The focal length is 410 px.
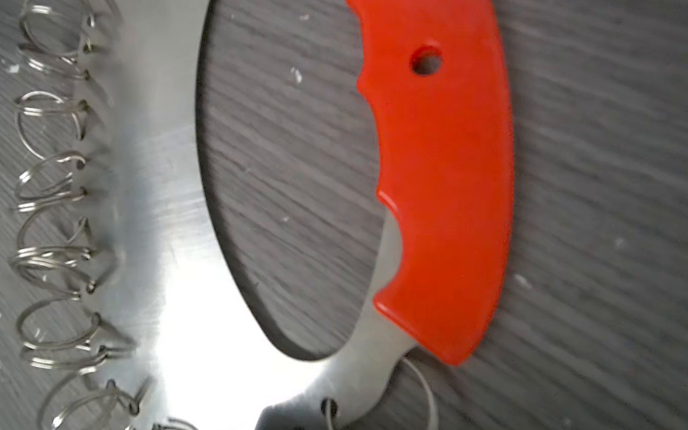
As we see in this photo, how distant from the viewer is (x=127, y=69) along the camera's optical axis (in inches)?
4.73

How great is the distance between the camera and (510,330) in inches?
3.52

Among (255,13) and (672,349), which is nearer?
(672,349)

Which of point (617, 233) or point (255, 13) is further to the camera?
point (255, 13)

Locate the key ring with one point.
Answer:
(83, 196)

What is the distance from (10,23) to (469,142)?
0.17 meters

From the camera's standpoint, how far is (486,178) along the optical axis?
0.288 feet

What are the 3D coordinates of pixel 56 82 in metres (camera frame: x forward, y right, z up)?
(0.128, -0.101, 0.044)

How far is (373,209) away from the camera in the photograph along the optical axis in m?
0.10

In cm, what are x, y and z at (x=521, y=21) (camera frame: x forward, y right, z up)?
(9.5, 3.5, 3.7)

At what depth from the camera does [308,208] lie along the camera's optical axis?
0.10 m

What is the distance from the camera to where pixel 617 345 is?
0.280 feet

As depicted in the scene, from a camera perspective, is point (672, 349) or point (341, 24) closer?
point (672, 349)

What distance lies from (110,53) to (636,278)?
0.14m

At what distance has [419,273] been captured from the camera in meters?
0.09

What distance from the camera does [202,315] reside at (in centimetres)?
10.5

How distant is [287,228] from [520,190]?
0.05m

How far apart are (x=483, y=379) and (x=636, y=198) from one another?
0.04 m
